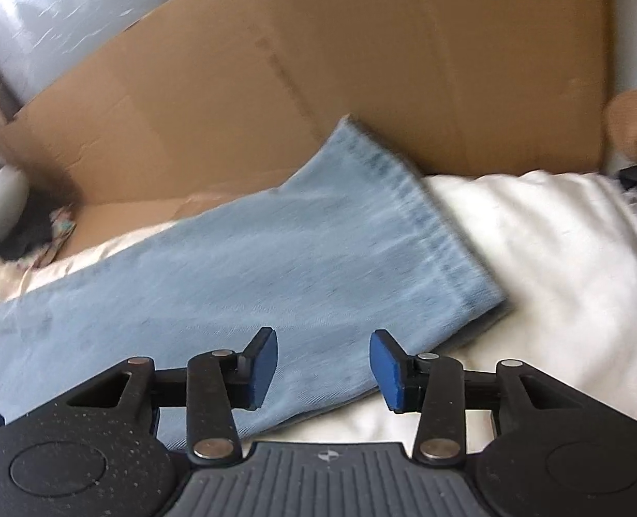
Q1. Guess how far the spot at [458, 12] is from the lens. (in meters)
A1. 0.176 m

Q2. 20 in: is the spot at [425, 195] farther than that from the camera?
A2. no

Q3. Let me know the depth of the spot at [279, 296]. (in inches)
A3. 10.7 in

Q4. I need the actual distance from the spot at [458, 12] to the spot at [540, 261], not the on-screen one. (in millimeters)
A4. 156 mm

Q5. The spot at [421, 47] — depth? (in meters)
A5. 0.206 m

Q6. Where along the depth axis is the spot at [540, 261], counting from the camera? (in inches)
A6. 7.9 in

